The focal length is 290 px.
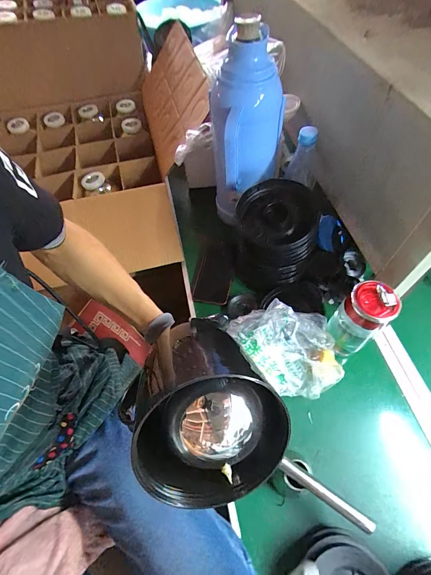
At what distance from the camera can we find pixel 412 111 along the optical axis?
0.433m

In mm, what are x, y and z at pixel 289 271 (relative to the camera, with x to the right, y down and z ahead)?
(141, -30, 560)

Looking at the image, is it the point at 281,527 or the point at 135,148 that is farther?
the point at 135,148

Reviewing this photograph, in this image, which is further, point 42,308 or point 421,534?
point 421,534

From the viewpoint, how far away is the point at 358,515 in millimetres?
374

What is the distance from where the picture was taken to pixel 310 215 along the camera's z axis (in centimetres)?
49.2

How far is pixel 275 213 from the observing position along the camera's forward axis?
1.705 ft

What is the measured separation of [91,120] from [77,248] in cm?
68.7

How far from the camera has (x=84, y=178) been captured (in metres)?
0.738

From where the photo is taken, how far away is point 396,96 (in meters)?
0.458

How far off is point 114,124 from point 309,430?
918 millimetres

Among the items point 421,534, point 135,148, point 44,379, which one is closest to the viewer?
point 44,379

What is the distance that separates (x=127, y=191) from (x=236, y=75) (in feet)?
1.167

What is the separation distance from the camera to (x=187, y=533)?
0.338 metres

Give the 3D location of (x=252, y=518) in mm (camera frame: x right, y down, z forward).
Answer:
(55, 343, 434)

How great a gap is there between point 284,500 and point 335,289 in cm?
37.9

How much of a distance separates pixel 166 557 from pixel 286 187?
553 mm

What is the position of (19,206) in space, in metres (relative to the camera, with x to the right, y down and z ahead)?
(-0.172, -0.071, 0.256)

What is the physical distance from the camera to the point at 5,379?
0.256m

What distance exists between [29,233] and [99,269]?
0.450ft

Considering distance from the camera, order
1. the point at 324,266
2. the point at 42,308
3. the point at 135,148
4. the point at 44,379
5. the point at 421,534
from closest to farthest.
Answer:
the point at 42,308 < the point at 44,379 < the point at 421,534 < the point at 324,266 < the point at 135,148

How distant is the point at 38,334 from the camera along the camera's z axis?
0.288 metres

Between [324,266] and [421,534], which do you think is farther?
[324,266]
